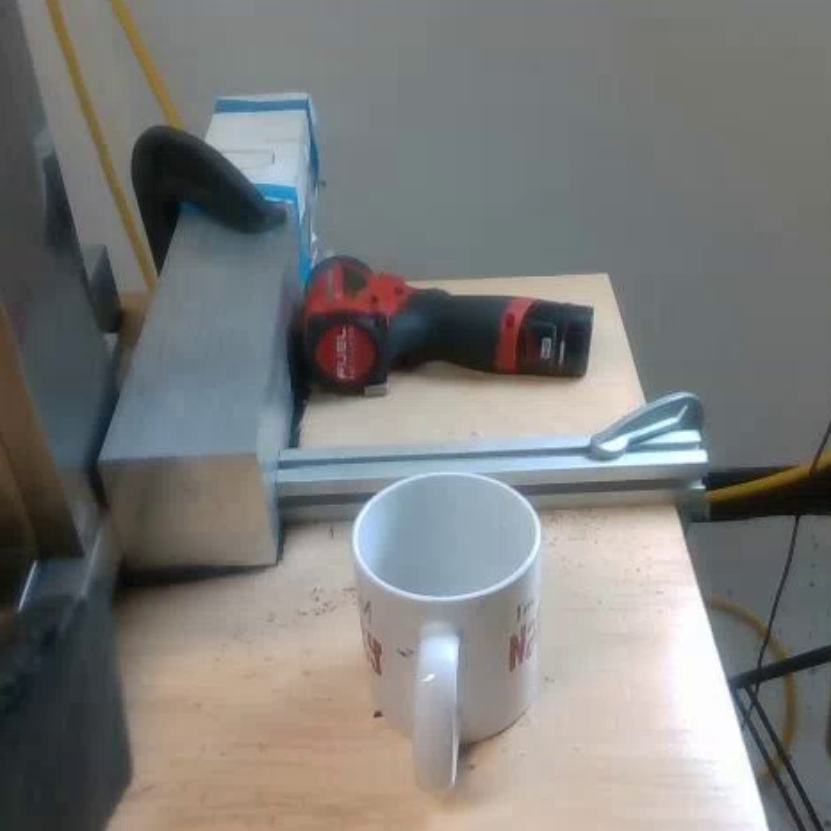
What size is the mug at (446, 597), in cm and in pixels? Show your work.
Actual size ≈ 13.8 cm
Edges: (446, 473), (446, 789)
Size in the image = 789 − 473 = 316 px
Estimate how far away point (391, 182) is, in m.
1.373
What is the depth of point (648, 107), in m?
1.310
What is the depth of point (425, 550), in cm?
51.3
